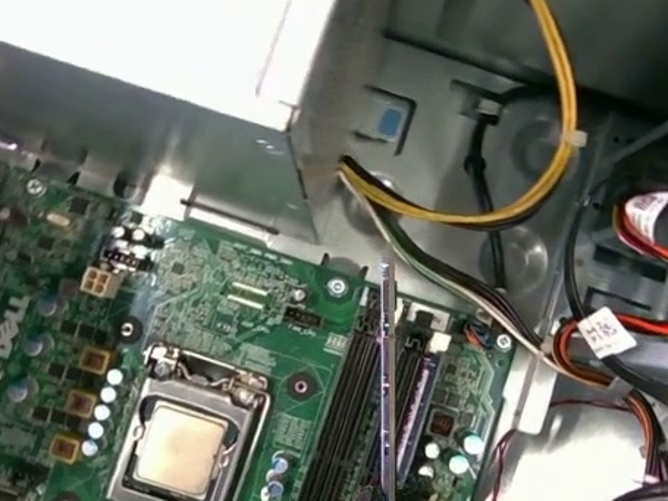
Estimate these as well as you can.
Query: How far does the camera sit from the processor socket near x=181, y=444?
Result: approx. 22.8cm
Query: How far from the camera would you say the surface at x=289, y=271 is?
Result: approx. 24.3cm
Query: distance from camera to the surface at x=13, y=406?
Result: approx. 23.7cm
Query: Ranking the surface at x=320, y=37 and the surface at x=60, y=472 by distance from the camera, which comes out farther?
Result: the surface at x=60, y=472
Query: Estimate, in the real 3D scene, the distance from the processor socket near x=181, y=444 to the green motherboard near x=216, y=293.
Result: approx. 6.2cm
